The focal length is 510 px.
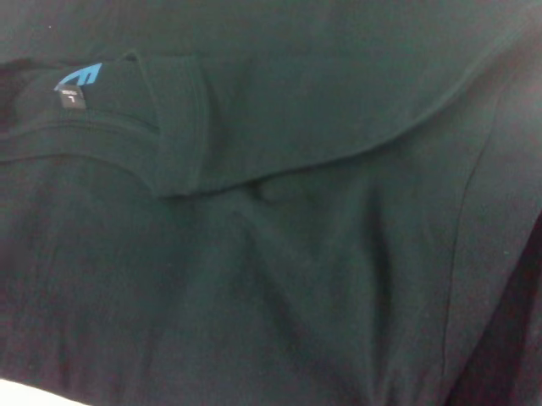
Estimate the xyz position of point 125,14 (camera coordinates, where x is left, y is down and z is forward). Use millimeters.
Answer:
(102, -128, 350)

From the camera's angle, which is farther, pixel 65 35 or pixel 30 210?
pixel 65 35

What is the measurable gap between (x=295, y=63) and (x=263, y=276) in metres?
0.121

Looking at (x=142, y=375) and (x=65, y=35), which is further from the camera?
(x=65, y=35)

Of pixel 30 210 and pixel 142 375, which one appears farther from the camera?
pixel 30 210

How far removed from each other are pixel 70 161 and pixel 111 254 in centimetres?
7.5

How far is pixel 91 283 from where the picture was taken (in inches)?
10.81

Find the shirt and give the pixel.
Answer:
(296,254)

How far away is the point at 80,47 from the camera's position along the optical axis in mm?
354

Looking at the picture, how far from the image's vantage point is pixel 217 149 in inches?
10.95

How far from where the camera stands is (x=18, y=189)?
1.052 feet

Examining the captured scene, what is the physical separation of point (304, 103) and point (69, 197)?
14.9 centimetres

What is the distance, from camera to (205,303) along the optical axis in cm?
24.5

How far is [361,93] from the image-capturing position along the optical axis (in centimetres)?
26.3

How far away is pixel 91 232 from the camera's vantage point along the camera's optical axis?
28.8 cm

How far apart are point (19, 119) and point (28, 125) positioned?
0.011m

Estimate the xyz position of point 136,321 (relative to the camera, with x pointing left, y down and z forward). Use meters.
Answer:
(0.069, 0.059, 0.256)

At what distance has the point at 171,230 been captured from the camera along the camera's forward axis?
27.0cm
